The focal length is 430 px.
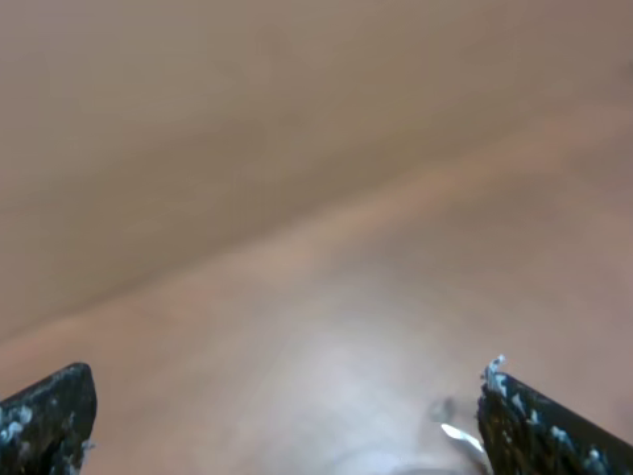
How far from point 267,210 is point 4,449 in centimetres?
57.8

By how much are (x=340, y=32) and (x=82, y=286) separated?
1.551ft

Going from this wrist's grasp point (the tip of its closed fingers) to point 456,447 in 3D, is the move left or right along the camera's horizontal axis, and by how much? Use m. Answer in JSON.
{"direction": "right", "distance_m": 0.166}

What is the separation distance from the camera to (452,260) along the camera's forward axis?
62.9cm

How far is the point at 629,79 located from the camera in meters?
0.818

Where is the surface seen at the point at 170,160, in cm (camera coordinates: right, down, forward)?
(-16.9, -8.9, 48.9)

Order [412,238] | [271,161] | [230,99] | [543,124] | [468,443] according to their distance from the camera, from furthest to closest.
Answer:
[543,124]
[412,238]
[271,161]
[468,443]
[230,99]

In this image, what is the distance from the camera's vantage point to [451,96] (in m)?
0.629

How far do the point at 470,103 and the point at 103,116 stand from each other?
1.682 feet

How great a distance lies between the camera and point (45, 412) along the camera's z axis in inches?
2.87

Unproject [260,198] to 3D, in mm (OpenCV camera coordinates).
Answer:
(-81, -55, 610)

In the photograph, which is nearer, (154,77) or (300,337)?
(154,77)

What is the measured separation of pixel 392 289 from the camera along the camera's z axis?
0.607 m

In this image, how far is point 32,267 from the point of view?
1.688ft

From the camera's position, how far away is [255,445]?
501mm

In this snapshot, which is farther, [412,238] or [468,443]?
[412,238]

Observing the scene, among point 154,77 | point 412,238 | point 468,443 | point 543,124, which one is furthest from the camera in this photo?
point 543,124

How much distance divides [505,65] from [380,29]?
0.807ft

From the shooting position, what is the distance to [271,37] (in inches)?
16.99

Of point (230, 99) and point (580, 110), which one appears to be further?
point (580, 110)

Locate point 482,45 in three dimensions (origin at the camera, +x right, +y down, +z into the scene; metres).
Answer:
(0.217, -0.253, 0.574)

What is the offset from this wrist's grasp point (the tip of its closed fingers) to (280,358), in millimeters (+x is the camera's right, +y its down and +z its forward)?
(-42, 124, 463)

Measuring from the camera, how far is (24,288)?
534 millimetres

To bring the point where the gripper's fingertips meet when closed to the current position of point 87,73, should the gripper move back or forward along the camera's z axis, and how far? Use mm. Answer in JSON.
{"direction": "forward", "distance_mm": 281}

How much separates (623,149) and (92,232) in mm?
829

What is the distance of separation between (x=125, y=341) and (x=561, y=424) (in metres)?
0.600

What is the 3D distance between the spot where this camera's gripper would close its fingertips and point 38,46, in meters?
0.386
